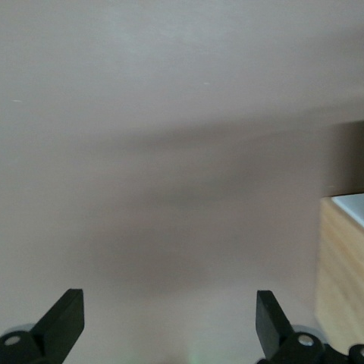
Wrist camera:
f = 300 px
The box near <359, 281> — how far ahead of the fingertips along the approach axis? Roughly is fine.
about 0.22 m
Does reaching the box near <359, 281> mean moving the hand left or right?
right
